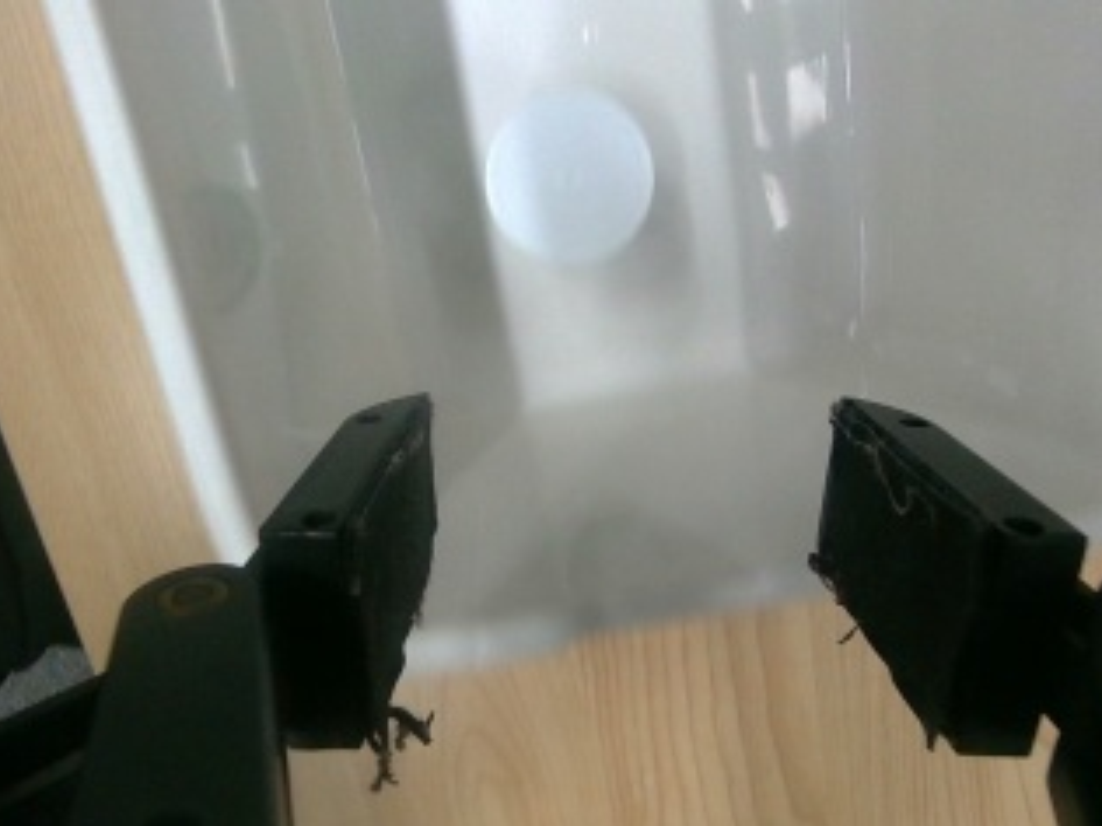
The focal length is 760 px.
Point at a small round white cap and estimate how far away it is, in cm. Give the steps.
Location: (568, 173)
Opposite edges: (484, 175), (652, 175)
Size in pixels = 652 - 484 = 168 px
Physical size: about 4.9 cm
Depth = focal length * physical size / size in pixels = 760 * 4.9 / 168 = 22.2 cm
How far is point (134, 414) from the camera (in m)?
0.245
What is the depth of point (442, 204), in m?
0.233
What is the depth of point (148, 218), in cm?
21.0
